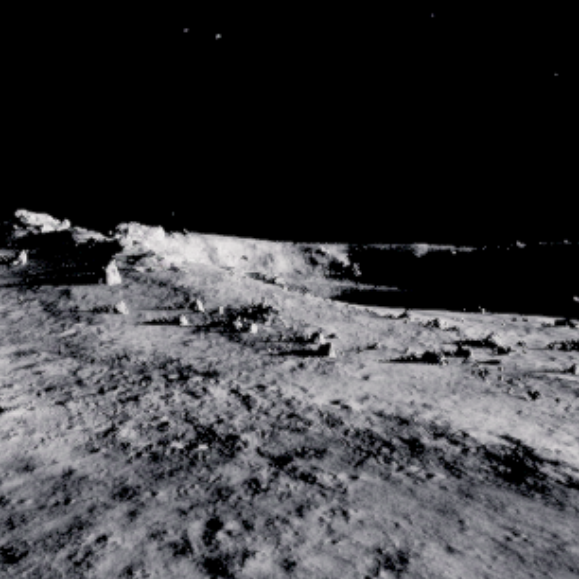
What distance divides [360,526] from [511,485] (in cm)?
592

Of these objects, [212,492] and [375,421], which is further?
[375,421]

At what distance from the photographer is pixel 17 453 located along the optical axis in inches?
705

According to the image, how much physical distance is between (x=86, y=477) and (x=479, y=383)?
88.9 ft

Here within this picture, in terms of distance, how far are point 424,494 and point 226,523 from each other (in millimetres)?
5466

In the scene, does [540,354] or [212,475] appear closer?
[212,475]

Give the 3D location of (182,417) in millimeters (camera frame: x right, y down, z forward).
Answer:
(-4549, 5336, 24626)

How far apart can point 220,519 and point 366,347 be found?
40.6 m

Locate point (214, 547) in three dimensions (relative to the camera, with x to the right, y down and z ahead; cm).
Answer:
(-145, 478, 1114)

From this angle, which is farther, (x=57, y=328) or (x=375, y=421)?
(x=57, y=328)

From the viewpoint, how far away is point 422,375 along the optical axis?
129ft

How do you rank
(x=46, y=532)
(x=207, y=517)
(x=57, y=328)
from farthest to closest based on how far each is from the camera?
(x=57, y=328) → (x=207, y=517) → (x=46, y=532)

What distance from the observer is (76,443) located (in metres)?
19.6

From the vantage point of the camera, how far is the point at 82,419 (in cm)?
2312

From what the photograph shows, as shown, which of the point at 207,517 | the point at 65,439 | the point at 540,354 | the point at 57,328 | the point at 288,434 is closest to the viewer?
the point at 207,517

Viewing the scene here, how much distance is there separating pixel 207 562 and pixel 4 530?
4416mm

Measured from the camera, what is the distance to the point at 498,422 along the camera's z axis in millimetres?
26736

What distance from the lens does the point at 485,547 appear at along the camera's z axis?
11933mm

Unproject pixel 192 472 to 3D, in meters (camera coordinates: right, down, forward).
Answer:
(-2.86, 5.22, 16.99)

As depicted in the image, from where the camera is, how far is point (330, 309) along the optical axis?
7417 cm

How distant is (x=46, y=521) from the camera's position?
12.2 meters

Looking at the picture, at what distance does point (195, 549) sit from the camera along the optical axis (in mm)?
10989

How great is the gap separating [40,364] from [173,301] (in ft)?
115
